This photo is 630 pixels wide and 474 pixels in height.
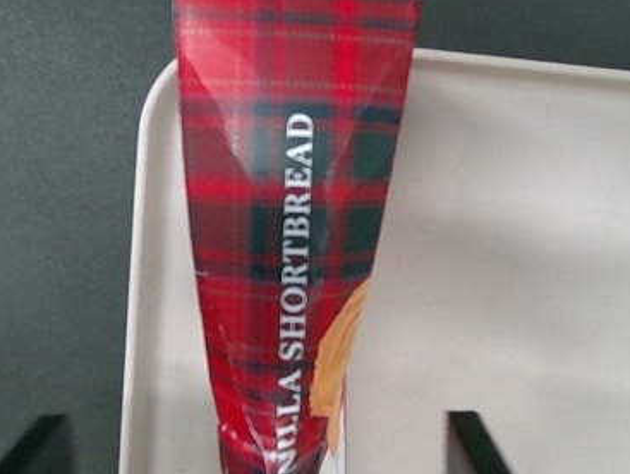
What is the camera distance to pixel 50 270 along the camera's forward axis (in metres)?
0.22

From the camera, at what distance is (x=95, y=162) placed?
8.55 inches

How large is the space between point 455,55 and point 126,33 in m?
0.11

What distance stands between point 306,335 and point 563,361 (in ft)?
0.51

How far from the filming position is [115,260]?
0.22 meters

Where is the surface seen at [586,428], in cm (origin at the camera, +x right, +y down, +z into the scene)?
(9.8, 6.9, 24.5)

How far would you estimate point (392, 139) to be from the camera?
11.6 cm

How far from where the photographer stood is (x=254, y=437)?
118 millimetres

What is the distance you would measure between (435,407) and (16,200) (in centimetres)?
16.0

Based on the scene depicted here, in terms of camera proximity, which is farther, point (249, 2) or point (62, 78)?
point (62, 78)

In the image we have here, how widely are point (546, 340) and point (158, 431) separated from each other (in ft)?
0.46

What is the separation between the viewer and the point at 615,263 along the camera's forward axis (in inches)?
9.30

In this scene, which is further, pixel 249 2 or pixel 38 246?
pixel 38 246

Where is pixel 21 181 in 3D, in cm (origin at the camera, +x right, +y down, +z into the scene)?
(-9.6, -1.8, 21.6)

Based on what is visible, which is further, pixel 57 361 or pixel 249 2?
pixel 57 361

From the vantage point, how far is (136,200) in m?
0.22

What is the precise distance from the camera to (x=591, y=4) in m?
0.22
